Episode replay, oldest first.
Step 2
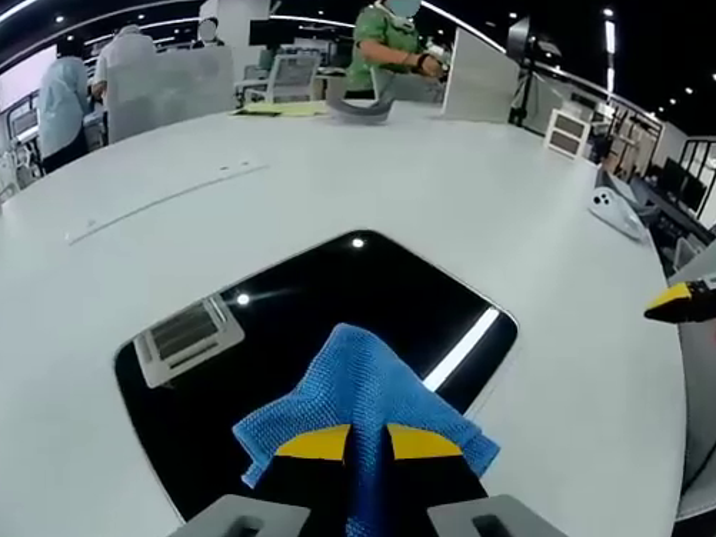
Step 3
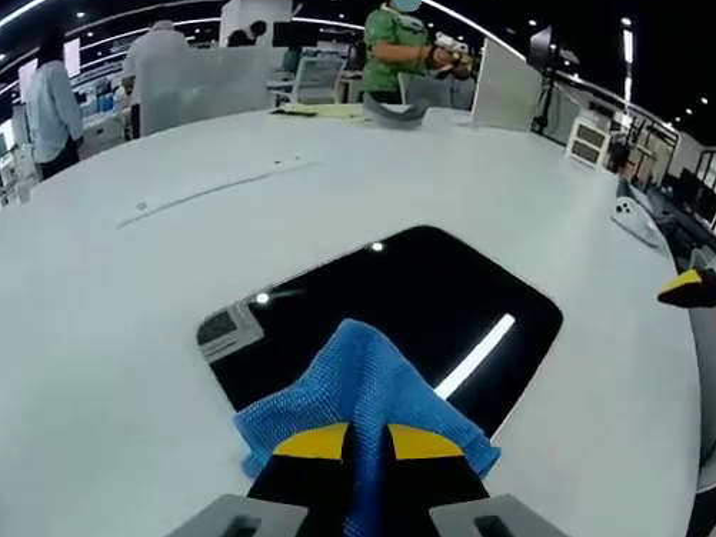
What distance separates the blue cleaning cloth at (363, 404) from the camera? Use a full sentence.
Judging by eye, the blue cleaning cloth at (363, 404) is 11.9 cm from the camera.
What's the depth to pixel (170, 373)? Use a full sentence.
The photo places pixel (170, 373) at a depth of 14.1 cm.
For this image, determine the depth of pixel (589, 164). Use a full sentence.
Pixel (589, 164) has a depth from the camera of 98.5 cm.
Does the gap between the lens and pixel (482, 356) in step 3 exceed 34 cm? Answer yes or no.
No
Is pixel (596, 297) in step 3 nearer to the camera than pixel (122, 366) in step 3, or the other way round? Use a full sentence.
Of pixel (122, 366) in step 3 and pixel (596, 297) in step 3, the camera is closer to pixel (122, 366) in step 3.
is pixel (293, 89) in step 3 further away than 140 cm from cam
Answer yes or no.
Yes
